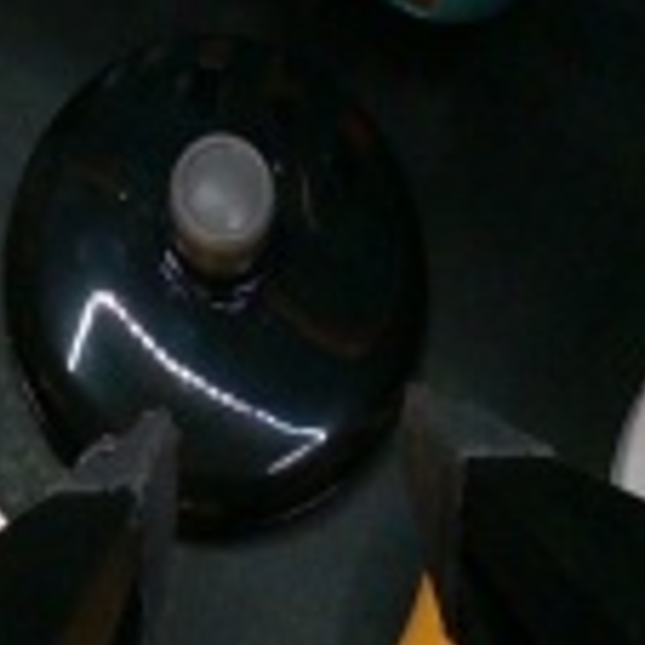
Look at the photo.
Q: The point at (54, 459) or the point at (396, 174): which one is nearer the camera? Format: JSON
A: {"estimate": "point at (54, 459)"}
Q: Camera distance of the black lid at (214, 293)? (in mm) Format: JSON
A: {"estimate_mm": 231}
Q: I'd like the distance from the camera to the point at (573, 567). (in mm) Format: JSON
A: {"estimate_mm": 92}
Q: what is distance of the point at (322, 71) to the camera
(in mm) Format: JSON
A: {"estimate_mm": 266}
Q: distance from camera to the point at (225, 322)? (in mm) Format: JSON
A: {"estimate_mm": 230}
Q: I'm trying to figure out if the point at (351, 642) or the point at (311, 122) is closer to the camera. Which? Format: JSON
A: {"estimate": "point at (351, 642)"}
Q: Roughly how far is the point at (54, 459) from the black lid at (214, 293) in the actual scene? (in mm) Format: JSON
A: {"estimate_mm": 52}
